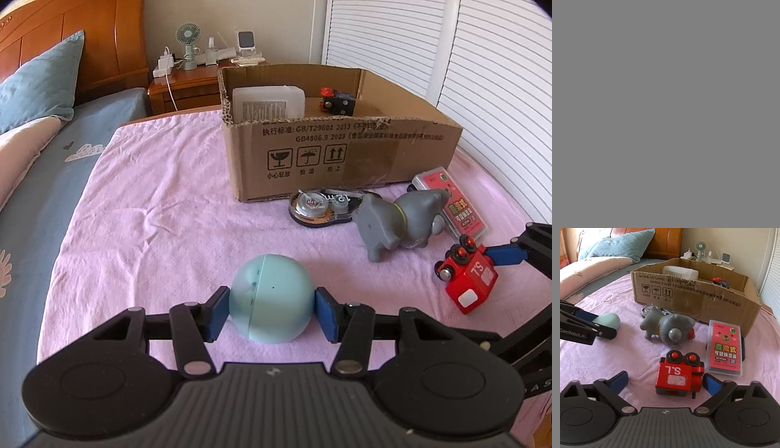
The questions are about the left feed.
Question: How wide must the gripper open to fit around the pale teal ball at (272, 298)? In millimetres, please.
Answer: 46

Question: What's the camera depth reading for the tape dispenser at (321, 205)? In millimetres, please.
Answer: 209

